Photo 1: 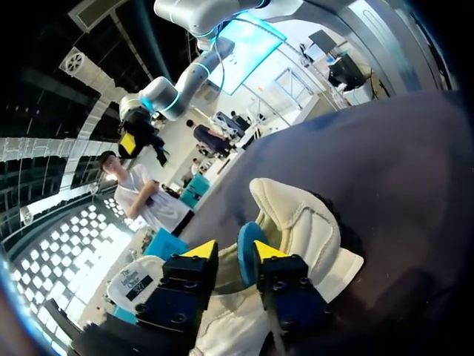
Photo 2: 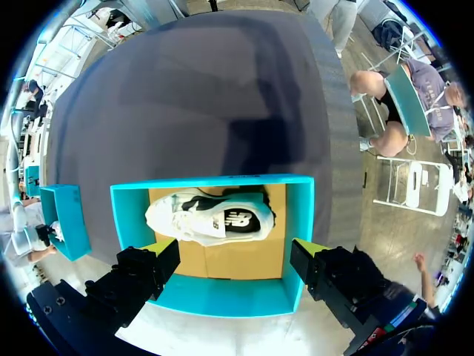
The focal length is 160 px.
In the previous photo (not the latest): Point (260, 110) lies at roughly 4.10 meters from the camera.
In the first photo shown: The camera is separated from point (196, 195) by 1.46 meters.
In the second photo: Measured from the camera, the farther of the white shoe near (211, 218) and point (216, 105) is point (216, 105).
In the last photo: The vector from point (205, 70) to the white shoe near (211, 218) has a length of 0.38 meters.
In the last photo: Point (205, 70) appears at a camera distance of 0.35 meters.
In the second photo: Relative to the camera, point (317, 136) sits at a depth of 0.34 meters.
